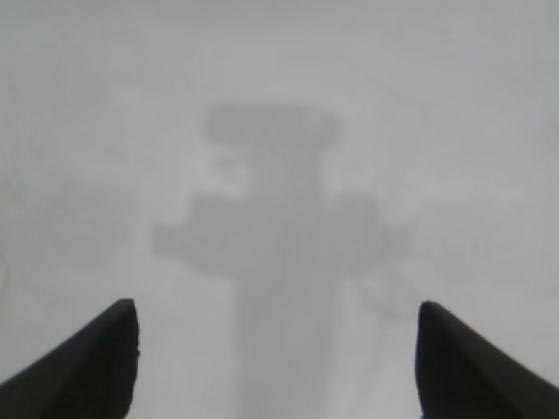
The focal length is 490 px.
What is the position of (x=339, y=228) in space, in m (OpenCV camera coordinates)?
(0.041, 0.013, 0.341)

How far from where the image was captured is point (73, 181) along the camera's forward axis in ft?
1.056

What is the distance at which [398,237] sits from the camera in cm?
34.4

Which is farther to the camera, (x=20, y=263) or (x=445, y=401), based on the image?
(x=20, y=263)

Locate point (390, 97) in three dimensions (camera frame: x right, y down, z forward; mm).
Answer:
(75, -76, 336)

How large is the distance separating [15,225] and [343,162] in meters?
0.219

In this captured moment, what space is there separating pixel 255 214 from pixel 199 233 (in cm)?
4.0

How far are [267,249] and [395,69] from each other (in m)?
0.149

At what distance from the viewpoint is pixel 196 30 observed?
315 mm

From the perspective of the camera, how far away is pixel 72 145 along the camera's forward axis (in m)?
0.319

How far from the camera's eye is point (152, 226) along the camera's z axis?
32.8 cm

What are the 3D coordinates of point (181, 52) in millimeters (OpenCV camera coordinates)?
(-62, -100, 316)

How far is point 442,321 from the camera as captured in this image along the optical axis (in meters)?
0.108

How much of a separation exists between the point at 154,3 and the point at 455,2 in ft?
0.644

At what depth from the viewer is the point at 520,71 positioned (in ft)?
1.109

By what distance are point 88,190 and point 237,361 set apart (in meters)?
0.154

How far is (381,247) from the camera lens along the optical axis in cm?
34.4

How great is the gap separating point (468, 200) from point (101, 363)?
0.980 feet

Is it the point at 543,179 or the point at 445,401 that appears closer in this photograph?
the point at 445,401

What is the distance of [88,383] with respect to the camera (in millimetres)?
92
